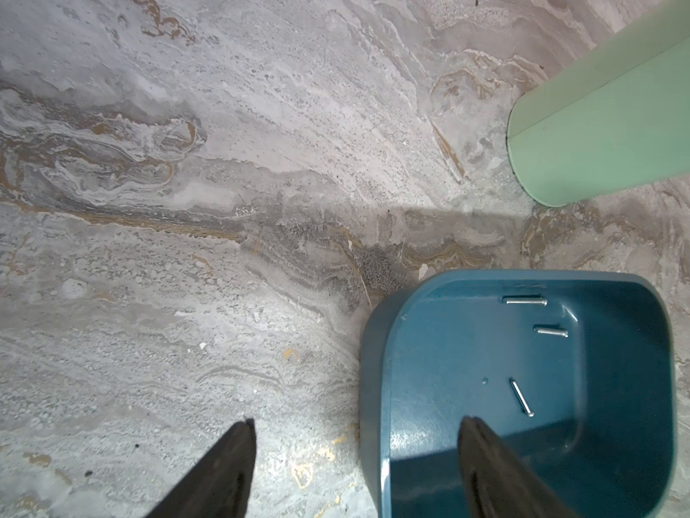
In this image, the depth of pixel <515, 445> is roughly 234 millimetres.
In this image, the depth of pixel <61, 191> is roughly 161 millimetres.
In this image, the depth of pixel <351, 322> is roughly 202 millimetres.
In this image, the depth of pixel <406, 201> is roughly 219 millimetres.
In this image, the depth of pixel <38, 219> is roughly 158 millimetres.
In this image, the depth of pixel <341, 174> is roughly 206 millimetres.
